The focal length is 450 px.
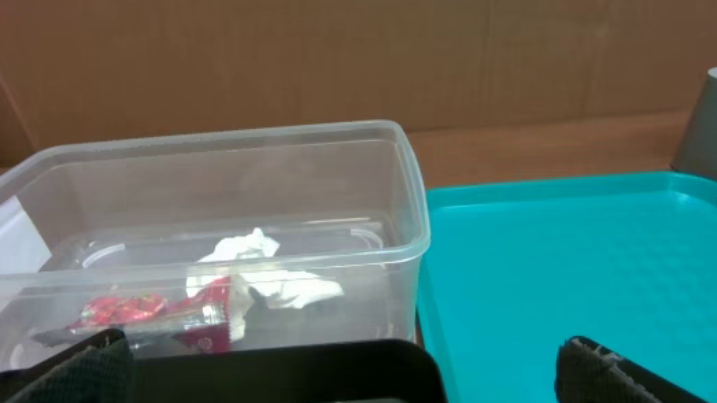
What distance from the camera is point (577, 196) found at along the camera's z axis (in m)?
0.442

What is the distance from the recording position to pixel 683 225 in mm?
393

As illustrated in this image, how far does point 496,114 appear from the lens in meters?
0.617

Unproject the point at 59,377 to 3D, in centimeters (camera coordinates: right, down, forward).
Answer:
(-4.9, 2.9, 7.1)

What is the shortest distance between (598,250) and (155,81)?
54.8cm

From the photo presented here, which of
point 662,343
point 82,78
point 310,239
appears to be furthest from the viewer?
point 82,78

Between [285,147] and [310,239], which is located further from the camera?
[310,239]

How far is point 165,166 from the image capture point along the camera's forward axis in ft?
1.282

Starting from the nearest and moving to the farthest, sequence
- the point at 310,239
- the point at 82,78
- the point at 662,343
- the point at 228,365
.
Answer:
the point at 228,365 → the point at 662,343 → the point at 310,239 → the point at 82,78

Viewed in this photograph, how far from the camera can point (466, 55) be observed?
0.572 m

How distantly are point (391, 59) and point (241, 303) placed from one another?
0.420 meters

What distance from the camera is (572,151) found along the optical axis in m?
0.537

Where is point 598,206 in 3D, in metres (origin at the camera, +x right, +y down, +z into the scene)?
(0.228, 0.004, 0.426)

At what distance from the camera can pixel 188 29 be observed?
0.545 meters

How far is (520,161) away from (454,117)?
130 millimetres

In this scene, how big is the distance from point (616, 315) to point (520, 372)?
0.089 meters

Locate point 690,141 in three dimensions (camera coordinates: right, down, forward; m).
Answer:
(0.344, -0.062, 0.466)

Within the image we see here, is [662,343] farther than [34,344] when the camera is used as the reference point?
Yes

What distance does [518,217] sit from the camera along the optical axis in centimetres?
42.1

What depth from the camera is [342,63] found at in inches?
22.56

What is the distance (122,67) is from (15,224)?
0.996 ft

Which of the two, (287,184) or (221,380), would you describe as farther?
(287,184)

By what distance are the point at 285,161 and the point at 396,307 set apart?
0.191m
